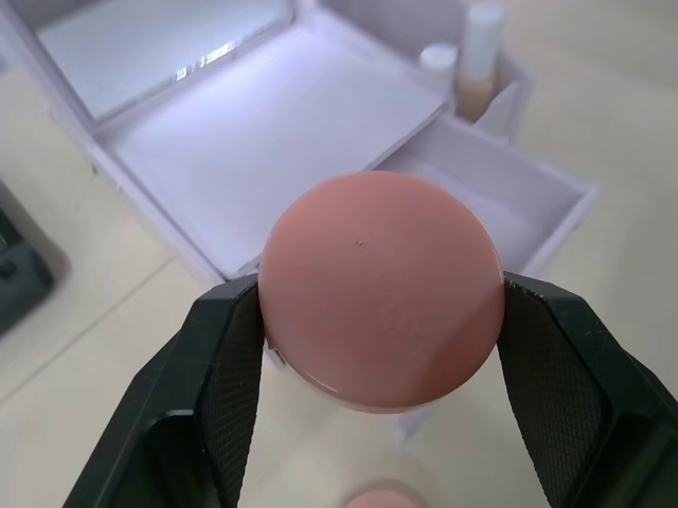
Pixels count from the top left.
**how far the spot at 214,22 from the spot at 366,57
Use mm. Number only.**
103

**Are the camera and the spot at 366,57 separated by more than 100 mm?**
Yes.

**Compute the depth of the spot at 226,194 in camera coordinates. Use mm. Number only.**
207

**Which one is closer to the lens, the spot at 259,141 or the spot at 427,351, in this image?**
spot at 427,351

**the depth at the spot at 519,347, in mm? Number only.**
87

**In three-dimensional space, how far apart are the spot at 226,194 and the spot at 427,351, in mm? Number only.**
149

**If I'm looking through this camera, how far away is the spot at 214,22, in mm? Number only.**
269

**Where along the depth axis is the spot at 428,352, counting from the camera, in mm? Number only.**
87

